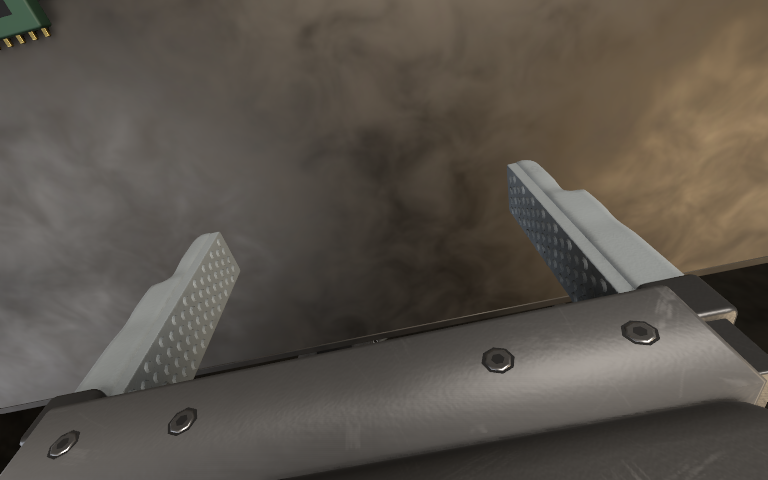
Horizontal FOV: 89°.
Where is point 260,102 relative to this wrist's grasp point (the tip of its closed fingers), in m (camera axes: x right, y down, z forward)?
(-0.103, -0.115, 0.195)

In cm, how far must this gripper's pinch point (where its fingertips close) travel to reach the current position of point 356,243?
28.0

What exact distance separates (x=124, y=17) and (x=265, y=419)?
1.219 ft

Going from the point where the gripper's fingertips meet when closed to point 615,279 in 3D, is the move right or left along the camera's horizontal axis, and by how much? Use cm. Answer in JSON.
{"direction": "right", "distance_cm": 5.7}

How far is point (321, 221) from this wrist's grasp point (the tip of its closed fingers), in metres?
0.269

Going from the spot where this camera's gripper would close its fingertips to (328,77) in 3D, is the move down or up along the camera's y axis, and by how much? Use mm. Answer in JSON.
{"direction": "up", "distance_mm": 134}

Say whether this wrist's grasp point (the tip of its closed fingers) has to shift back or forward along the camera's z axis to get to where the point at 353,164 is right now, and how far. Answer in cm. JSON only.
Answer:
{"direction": "forward", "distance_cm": 23.0}

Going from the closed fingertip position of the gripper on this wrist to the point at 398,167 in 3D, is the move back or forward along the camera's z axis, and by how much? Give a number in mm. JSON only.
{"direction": "forward", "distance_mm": 234}

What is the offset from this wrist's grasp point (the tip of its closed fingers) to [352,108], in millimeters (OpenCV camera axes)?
(-21, -112, 201)

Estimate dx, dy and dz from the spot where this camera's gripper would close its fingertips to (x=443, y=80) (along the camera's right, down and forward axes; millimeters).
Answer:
(60, -133, 193)

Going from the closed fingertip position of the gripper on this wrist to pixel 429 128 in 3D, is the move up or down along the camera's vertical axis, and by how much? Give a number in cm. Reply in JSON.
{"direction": "up", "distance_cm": 9.7}

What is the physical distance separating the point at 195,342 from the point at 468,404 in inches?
3.83

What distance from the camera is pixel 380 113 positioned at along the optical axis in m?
0.357

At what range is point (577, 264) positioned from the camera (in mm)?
98

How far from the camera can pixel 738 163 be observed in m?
0.403

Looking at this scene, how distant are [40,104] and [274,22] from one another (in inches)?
8.63

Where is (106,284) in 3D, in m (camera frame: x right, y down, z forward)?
(-0.316, 0.051, 0.444)

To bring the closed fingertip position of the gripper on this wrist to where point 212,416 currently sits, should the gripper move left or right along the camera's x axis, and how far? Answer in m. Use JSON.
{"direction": "left", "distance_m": 0.020}

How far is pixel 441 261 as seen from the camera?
450mm

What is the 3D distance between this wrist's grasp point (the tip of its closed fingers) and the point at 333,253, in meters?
0.289
